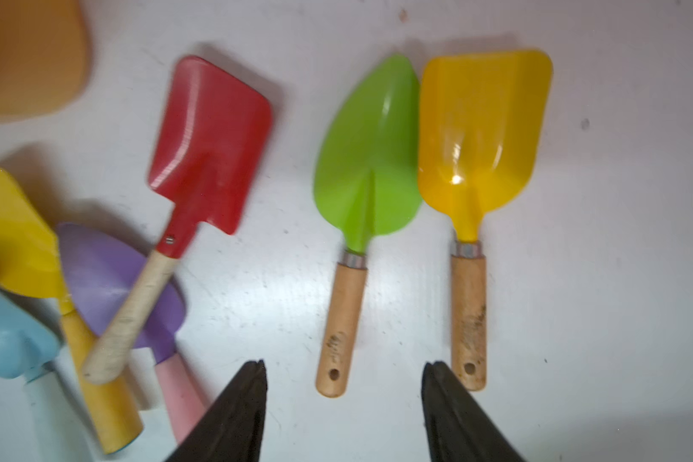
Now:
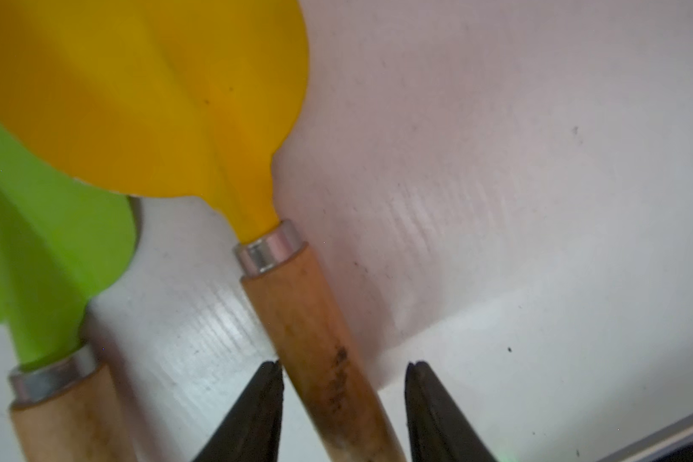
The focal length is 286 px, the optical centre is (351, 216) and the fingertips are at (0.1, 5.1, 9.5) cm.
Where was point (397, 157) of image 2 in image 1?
[530, 239]
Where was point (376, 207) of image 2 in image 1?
[509, 255]
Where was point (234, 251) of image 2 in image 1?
[452, 242]
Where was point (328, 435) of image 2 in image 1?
[463, 342]
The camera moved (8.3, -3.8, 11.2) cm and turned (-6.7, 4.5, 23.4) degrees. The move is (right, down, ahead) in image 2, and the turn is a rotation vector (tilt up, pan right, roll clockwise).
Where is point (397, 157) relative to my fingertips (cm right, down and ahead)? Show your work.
Same point in image 1: (530, 239)
Lens distortion: small
Corrected for the turn = (530, 239) rotated by (6.7, -4.5, -23.4) degrees = (491, 140)
Shift in x = 491 - 397 = 94 px
Pixels from centre = 491 - 351 = 140 px
Depth = (focal length · move right - pixels from centre · move ahead) / shift = (286 · 8.3 - 140 · 11.2) / 94 = (2373.8 - 1568) / 94 = 805.8 / 94 = 8.6 cm
Right of the camera ≈ 1.4 cm
Down from the camera ≈ -1.6 cm
From the fingertips = (right, down, depth) - fingertips = (1.4, -1.6, 8.6) - (0.1, 5.1, 9.5) = (1.3, -6.7, -0.9) cm
Between the fingers? no
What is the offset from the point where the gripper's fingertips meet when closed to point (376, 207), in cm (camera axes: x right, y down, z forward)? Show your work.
Same point in image 1: (509, 255)
Lens distortion: small
Corrected for the turn = (509, 255) rotated by (6.7, -4.5, -23.4) degrees = (478, 162)
Shift in x = 478 - 376 = 102 px
Pixels from centre = 478 - 351 = 127 px
Depth = (focal length · move right - pixels from centre · move ahead) / shift = (286 · 8.3 - 127 · 11.2) / 102 = (2373.8 - 1422.4) / 102 = 951.4 / 102 = 9.3 cm
Right of the camera = (x - centre x) · depth / focal length = (376 - 351) · 9.3 / 286 = 0.8 cm
Down from the camera = (y - centre y) · depth / focal length = (207 - 216) · 9.3 / 286 = -0.3 cm
From the fingertips = (right, down, depth) - fingertips = (0.8, -0.3, 9.3) - (0.1, 5.1, 9.5) = (0.7, -5.4, -0.2) cm
Between the fingers? no
